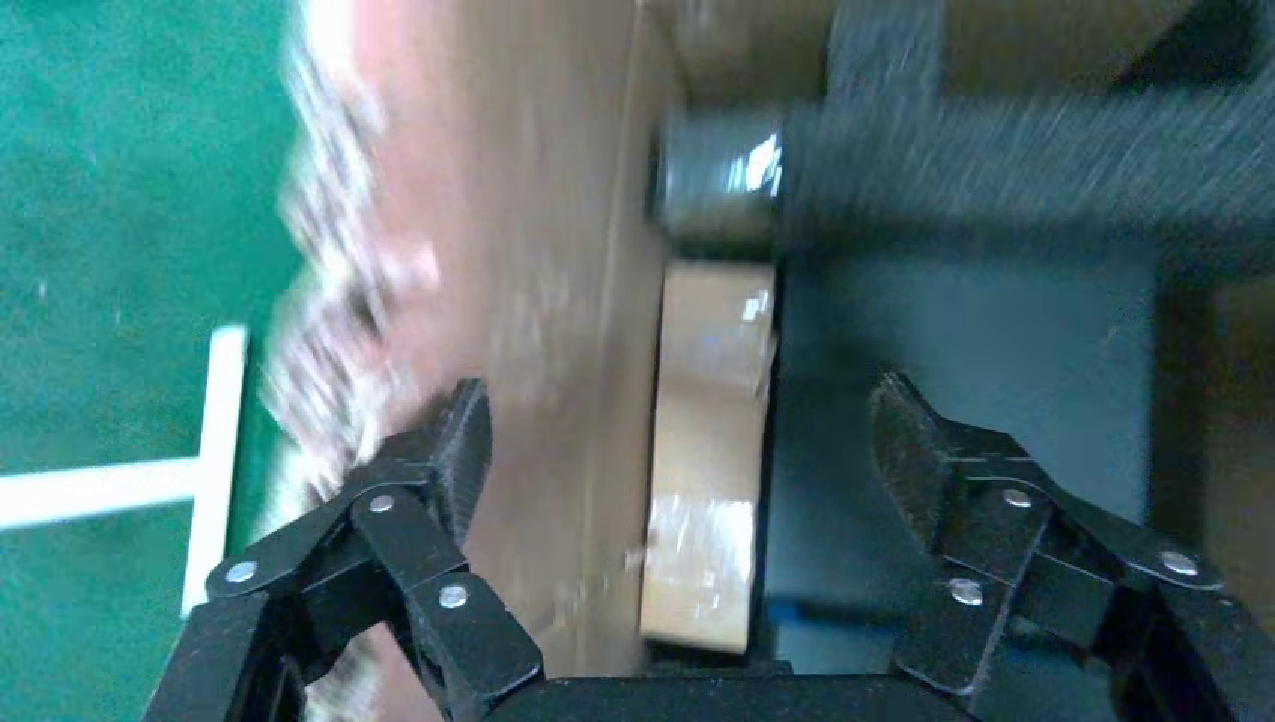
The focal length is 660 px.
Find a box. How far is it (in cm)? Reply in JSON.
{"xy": [707, 450], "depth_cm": 29.6}
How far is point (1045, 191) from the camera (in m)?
0.224
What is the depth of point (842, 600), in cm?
32.3
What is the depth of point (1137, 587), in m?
0.094
